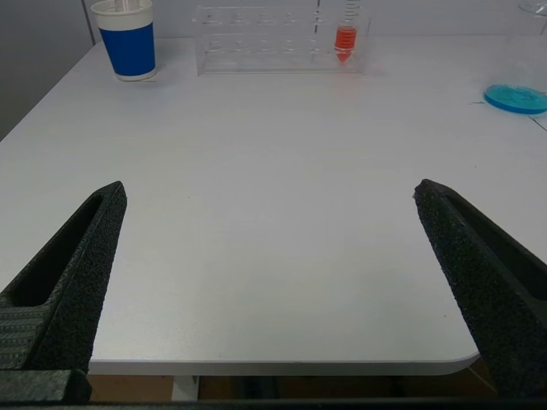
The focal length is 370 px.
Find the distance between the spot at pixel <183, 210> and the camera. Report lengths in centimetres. 30.0 centimetres
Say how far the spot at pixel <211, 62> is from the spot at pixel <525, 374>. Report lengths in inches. 20.7 inches
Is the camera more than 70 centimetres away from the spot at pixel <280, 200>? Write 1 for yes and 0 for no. 0
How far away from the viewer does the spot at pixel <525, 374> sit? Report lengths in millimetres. 77 millimetres
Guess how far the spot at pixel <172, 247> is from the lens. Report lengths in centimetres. 27.0 centimetres
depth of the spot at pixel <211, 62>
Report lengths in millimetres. 524 millimetres
